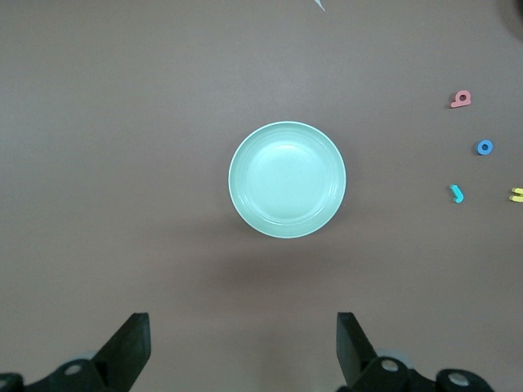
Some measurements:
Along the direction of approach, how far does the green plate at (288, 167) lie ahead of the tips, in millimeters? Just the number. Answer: 393
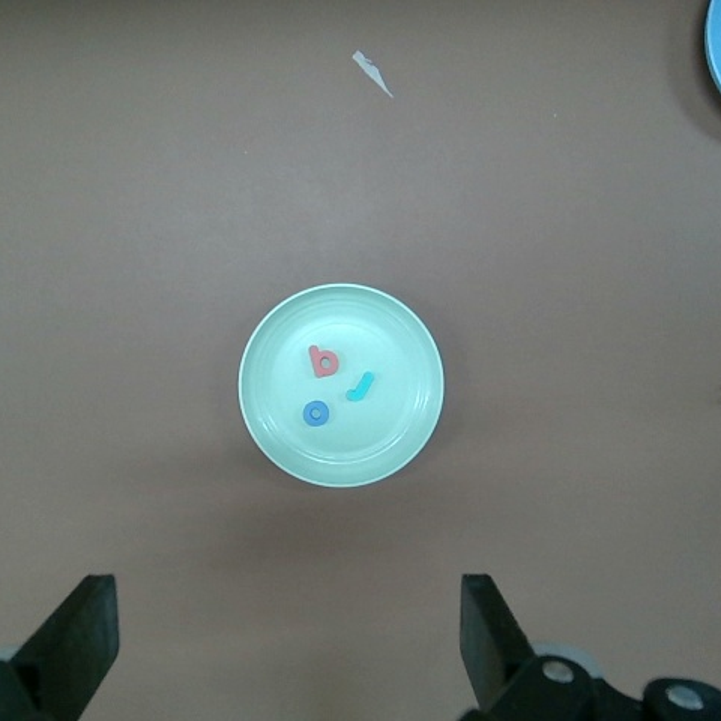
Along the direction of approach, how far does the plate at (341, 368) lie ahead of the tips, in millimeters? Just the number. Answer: 417
